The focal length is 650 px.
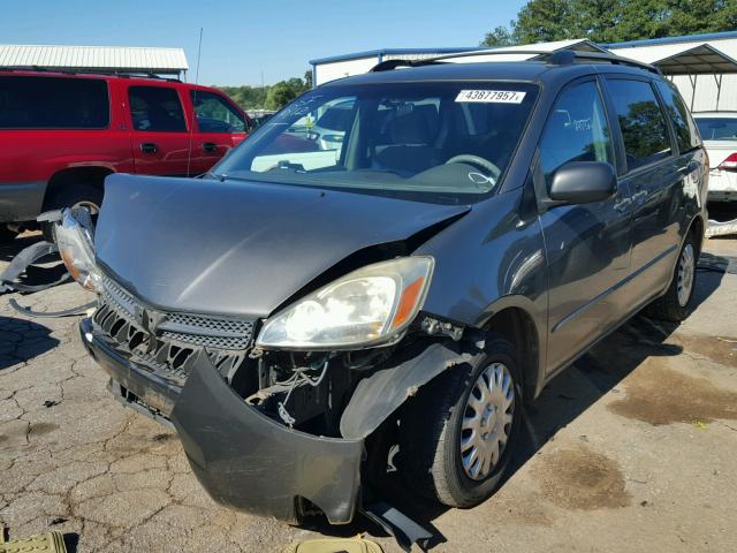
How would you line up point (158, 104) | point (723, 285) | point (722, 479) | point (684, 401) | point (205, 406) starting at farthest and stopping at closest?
point (158, 104) > point (723, 285) > point (684, 401) > point (722, 479) > point (205, 406)

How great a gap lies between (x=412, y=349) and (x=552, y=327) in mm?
1020

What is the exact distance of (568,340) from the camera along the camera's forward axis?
10.7 feet

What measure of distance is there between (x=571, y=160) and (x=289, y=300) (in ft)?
6.12

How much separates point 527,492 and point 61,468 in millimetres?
2141

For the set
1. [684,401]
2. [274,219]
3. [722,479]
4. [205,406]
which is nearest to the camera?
[205,406]

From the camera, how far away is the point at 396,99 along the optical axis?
139 inches

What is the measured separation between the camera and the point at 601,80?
3.78 m

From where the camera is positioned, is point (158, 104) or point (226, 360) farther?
point (158, 104)

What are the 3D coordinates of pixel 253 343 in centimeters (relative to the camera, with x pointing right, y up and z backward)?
(-38, -22, -217)

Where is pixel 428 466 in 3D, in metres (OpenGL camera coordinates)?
(0.23, -0.72, -2.47)

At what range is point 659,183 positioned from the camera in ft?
13.7

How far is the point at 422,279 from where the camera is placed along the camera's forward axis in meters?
2.22

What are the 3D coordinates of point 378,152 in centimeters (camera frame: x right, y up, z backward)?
(5, 64, -338)

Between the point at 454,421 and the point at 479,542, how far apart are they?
20.7 inches

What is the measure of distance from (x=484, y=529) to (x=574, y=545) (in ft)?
1.14

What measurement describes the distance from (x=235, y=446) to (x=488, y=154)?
176 centimetres

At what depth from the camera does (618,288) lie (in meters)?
3.71

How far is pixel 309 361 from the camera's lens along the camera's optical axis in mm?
2189

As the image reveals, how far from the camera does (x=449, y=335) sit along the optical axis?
7.74ft

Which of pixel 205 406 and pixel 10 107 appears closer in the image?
pixel 205 406

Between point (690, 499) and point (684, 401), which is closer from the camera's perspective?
point (690, 499)

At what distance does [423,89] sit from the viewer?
3.46 metres
